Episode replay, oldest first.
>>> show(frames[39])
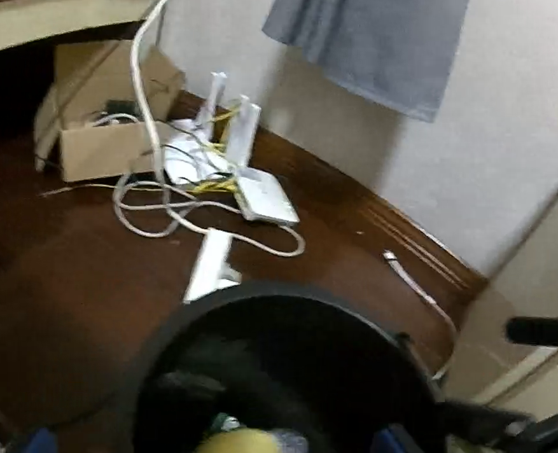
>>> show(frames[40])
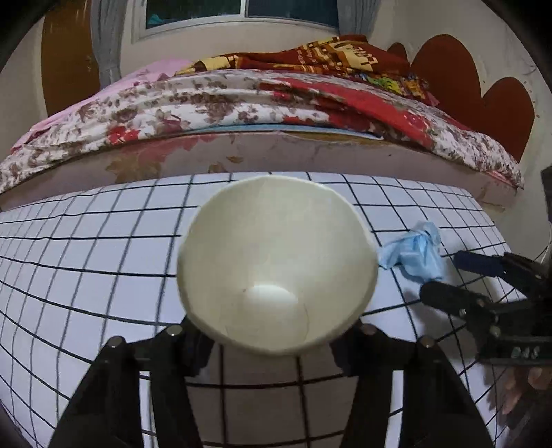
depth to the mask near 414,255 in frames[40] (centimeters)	14
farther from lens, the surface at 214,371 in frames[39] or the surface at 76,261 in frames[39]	surface at 76,261 in frames[39]
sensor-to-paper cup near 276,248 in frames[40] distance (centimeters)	12
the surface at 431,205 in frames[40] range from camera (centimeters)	22
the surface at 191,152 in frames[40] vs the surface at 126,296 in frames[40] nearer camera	surface at 126,296 in frames[40]
